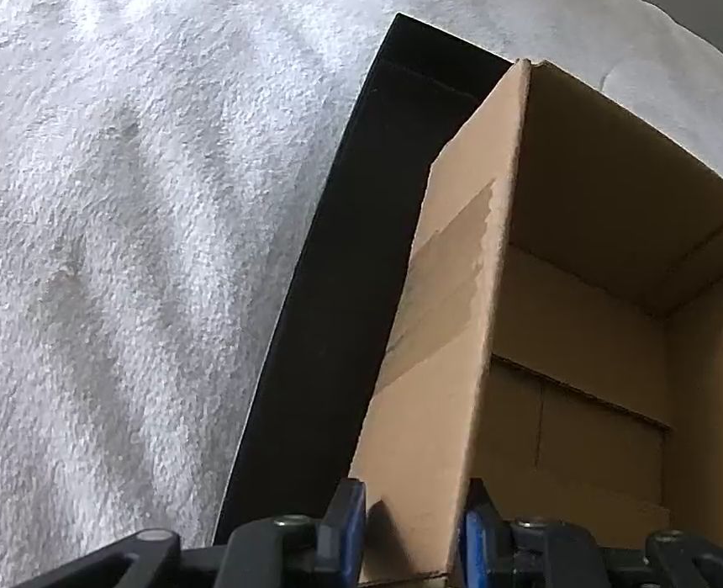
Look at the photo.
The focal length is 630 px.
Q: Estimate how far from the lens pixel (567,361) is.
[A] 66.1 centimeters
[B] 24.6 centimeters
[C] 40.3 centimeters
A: B
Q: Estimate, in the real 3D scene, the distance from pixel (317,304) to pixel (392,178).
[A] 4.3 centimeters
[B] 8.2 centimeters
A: B
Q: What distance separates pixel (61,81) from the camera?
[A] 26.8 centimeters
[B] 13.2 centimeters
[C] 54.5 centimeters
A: A
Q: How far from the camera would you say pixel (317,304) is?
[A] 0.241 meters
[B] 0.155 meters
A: A
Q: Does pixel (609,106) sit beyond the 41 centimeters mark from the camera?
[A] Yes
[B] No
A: B
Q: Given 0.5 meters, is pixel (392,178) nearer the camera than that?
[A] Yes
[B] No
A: A
